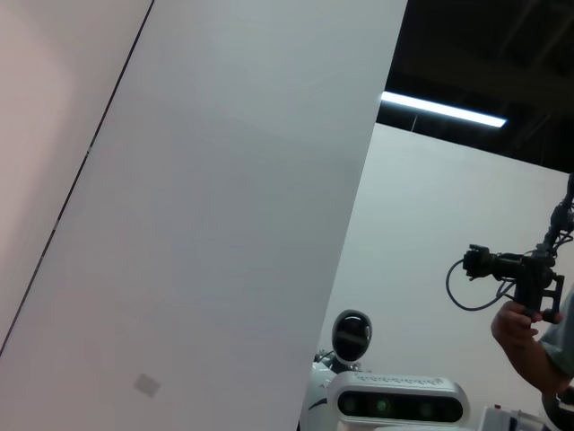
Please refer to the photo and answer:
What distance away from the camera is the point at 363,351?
214.7cm

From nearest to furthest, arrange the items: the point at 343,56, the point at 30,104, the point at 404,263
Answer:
1. the point at 30,104
2. the point at 343,56
3. the point at 404,263

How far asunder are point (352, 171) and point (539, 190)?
2.40 meters

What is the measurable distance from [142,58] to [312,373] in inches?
65.09

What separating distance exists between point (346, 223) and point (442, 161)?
7.430 ft

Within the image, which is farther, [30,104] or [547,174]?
[547,174]

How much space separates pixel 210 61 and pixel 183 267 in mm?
331

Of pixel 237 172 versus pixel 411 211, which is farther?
pixel 411 211

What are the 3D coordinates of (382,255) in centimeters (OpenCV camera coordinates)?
(50.8, 18.8, 273.9)

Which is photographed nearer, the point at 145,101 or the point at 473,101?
the point at 145,101

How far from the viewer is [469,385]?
8.424 ft

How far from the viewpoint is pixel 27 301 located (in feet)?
2.45

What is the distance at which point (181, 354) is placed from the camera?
2.398ft

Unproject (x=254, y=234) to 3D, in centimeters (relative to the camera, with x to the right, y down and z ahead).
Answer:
(-3.9, 2.4, 78.5)

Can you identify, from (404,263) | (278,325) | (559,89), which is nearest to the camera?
(278,325)

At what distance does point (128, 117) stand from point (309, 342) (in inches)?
16.97

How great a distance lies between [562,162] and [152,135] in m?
3.48

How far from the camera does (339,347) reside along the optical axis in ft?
7.14

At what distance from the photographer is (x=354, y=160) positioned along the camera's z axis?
2.715 feet

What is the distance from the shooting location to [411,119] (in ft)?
11.27

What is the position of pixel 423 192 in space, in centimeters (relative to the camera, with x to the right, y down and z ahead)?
(74.1, -13.2, 284.7)

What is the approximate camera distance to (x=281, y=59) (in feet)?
2.85

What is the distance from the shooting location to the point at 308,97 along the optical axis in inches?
33.51
